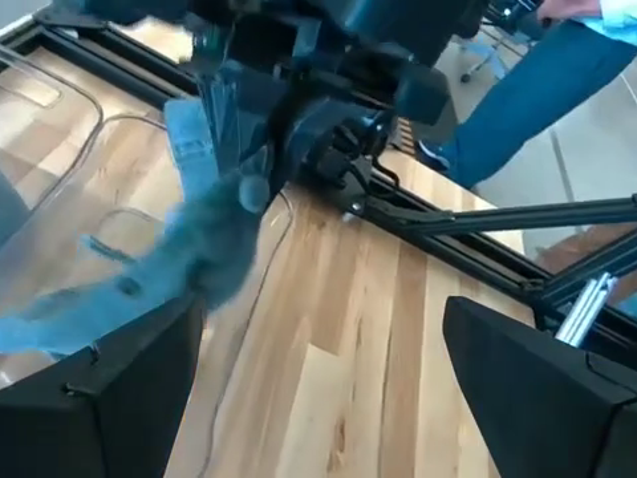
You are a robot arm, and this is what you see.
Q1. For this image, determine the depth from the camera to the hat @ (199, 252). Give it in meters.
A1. ~0.214 m

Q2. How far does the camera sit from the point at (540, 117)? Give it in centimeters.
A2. ~189.6 cm

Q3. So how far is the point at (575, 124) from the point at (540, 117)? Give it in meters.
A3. ~2.142 m

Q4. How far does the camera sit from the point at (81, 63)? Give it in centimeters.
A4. ~48.9 cm

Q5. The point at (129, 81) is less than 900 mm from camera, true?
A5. Yes

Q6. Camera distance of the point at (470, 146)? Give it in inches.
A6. ~83.5 in

